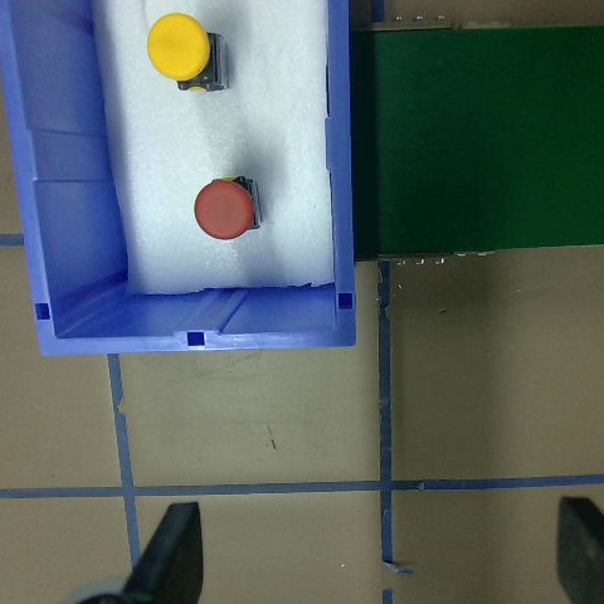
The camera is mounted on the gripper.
Using the camera on the wrist, should the hand be nudged up or down to point right at the red cap at [223, 206]?
In the picture, up.
Guess how far the red cap at [223, 206] is from the lens.
I'd say 37.6 cm.
Would the hand remain short of the yellow button at [179, 49] following a 40 cm forward move along its axis? Reply YES or NO.
NO
For pointing straight at the yellow button at [179, 49], is the needed shift up or down in the camera frame?
In the picture, up.
